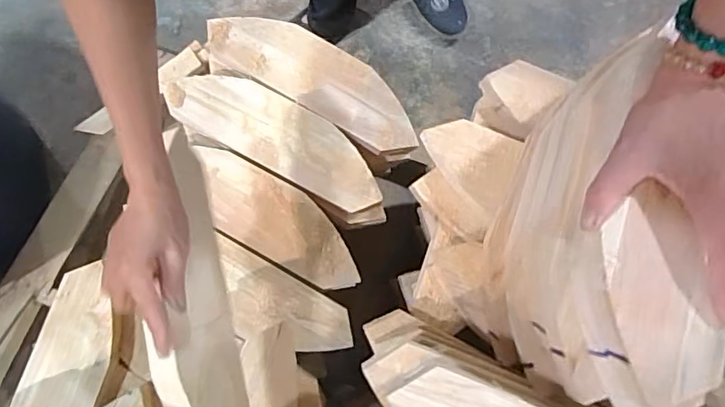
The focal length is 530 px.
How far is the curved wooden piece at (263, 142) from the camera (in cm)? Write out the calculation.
Opposite edges: (169, 83), (382, 197)
Actual span ~ 32.3 cm
Span in the image = sqrt((382 - 169)**2 + (197 - 83)**2) = 242 px
Depth = focal length * actual span / span in the image = 530 * 32.3 / 242 = 70.7 cm
